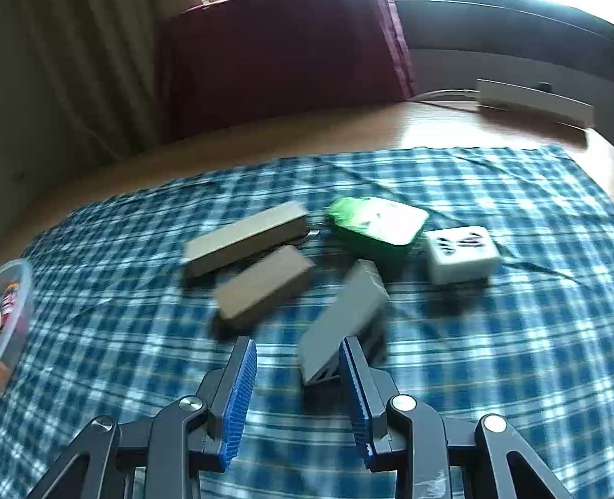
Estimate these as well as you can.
Q1. Let me know the depth of the spot at (358,254). (Unit: m) Number only.
A1. 0.195

Q2. Need to know if the spot at (376,331) is further from the camera than the spot at (507,58). (yes/no)
A2. No.

Q3. Say which is more distant from the camera: the spot at (57,236) or the spot at (142,343).
A3. spot at (57,236)

